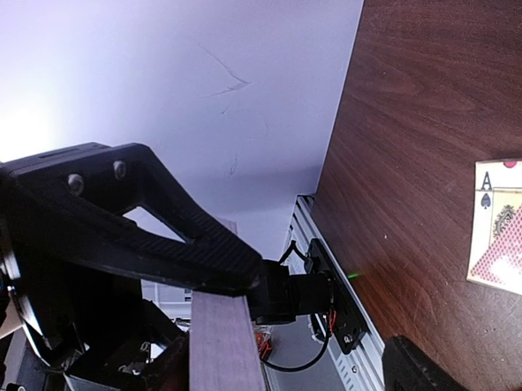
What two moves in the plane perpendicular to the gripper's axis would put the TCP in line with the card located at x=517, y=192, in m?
right by 0.154 m, up by 0.024 m
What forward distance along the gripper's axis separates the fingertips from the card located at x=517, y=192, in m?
0.086 m
